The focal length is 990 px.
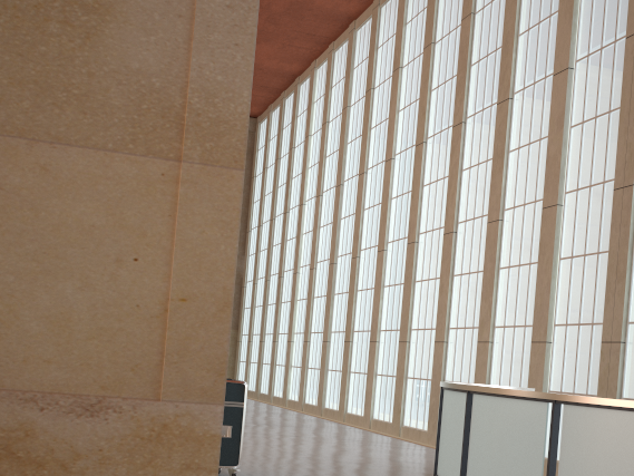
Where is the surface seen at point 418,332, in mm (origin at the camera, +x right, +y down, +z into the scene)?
(3462, 3223, 33448)

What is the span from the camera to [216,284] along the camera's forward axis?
28.5ft

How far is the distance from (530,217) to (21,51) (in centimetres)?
1991

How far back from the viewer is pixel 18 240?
27.2 ft

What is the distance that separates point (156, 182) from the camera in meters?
8.65

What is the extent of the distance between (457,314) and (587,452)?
1921 cm

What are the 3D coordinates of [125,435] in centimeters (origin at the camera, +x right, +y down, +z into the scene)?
(-162, 167, 833)

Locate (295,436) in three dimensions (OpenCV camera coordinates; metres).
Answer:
(-0.56, 5.09, 25.06)

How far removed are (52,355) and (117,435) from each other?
85 centimetres

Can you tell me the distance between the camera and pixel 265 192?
60332 mm

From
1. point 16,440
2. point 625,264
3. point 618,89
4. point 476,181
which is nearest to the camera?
point 16,440

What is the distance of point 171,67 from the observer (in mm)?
8795

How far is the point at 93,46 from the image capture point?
340 inches

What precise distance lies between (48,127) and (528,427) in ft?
23.3

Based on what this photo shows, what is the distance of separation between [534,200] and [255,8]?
18.7m

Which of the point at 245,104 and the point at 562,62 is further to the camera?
the point at 562,62

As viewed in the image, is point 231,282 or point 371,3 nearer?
point 231,282

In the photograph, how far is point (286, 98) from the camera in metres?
57.5

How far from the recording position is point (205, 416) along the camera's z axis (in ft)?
28.0

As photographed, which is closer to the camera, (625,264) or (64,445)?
(64,445)

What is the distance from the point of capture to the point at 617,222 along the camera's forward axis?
22.1m

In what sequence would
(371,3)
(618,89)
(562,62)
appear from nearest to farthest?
(618,89), (562,62), (371,3)

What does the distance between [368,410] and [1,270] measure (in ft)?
97.8
